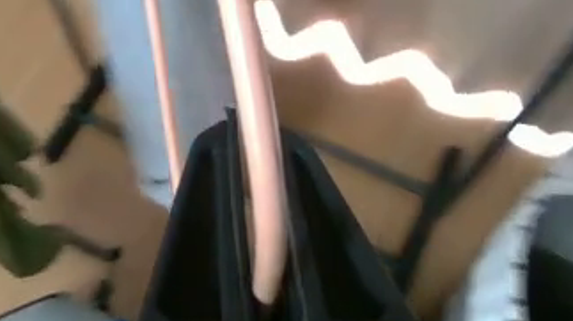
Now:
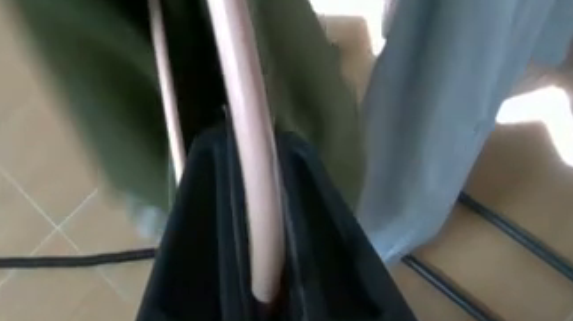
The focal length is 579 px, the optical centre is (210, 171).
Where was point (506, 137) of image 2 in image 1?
[299, 67]
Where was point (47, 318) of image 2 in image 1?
out of view
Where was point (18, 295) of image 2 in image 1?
out of view
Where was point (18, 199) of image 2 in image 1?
out of view
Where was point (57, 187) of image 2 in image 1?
out of view
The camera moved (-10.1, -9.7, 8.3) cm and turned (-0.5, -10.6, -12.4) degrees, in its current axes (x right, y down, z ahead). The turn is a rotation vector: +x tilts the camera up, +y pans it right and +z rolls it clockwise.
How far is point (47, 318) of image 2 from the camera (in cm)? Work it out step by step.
Same point in image 1: out of view, so can't triangulate
Depth ≈ 111.7 cm
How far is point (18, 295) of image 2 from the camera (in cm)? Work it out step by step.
Same point in image 1: out of view, so can't triangulate
Depth ≈ 114.6 cm
